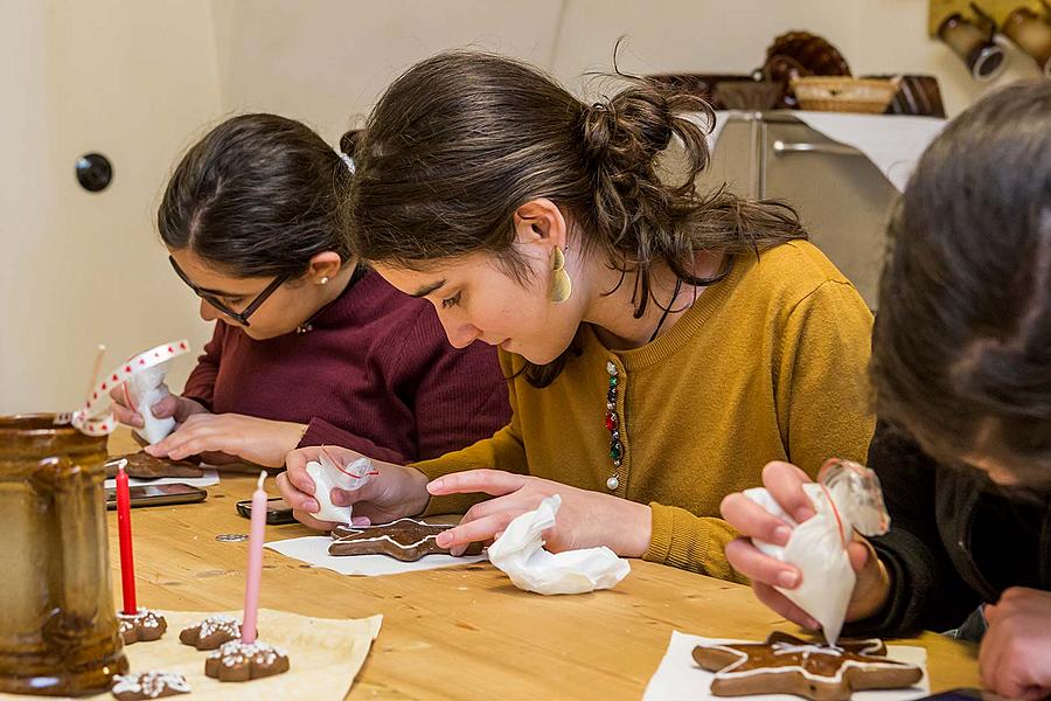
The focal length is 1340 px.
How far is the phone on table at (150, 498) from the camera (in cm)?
186.2
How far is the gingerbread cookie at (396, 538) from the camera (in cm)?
151.3
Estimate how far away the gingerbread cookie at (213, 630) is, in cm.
113.8
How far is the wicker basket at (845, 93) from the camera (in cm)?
343.6
